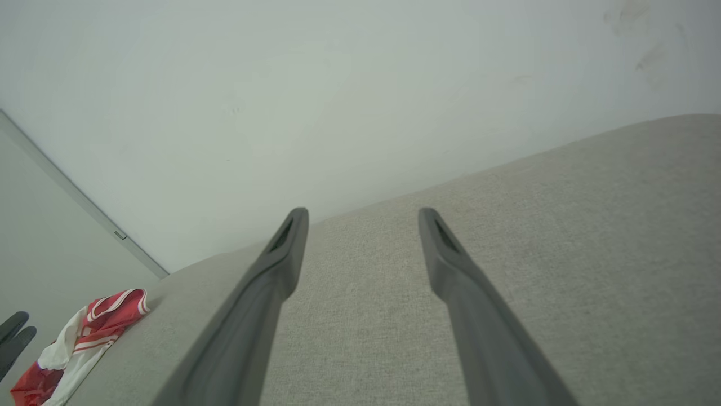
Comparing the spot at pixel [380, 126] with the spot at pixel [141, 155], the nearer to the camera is the spot at pixel [380, 126].
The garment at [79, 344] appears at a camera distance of 18 in.
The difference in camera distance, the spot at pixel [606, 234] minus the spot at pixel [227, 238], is -23 in.
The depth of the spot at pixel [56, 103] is 27 in.
